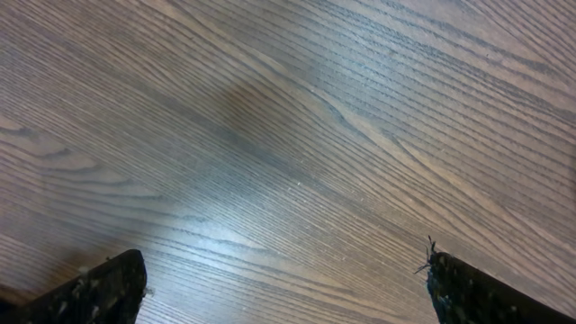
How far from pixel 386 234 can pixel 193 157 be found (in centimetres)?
20.8

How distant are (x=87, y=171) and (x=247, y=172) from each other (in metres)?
0.153

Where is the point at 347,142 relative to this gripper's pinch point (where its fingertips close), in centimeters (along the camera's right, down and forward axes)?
(5.5, -5.3, 17.6)

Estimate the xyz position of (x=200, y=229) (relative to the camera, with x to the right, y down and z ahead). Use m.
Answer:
(-0.091, 0.068, 0.297)

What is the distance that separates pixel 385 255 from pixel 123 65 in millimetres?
310

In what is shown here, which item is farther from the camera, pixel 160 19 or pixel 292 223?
pixel 292 223

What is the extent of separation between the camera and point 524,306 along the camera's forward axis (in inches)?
2.37

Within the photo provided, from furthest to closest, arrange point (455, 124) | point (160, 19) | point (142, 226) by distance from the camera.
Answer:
1. point (142, 226)
2. point (455, 124)
3. point (160, 19)

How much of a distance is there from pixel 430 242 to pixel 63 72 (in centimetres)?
38.3

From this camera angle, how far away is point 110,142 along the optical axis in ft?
0.881

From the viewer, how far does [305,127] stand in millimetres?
267

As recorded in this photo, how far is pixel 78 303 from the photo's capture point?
67 mm

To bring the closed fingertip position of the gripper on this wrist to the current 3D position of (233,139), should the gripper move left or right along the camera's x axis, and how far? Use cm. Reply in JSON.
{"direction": "left", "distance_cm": 5.0}

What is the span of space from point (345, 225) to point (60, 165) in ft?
0.923

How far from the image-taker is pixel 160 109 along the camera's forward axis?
260mm

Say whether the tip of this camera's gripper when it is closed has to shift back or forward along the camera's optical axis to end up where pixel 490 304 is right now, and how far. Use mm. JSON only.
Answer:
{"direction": "back", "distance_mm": 29}

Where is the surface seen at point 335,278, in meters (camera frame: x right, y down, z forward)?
(0.050, 0.125, 0.317)

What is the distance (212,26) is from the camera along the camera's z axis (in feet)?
0.789

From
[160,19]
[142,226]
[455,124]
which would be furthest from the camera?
[142,226]

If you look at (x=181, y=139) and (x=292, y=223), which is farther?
(x=292, y=223)

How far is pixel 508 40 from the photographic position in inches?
9.71

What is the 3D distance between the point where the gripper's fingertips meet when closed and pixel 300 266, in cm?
23.1

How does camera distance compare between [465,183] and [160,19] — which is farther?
[465,183]

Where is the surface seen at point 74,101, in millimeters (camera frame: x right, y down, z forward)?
(-191, -55, 257)

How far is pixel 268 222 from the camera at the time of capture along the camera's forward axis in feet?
0.969

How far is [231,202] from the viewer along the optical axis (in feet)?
0.947

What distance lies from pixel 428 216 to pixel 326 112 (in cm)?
15.1
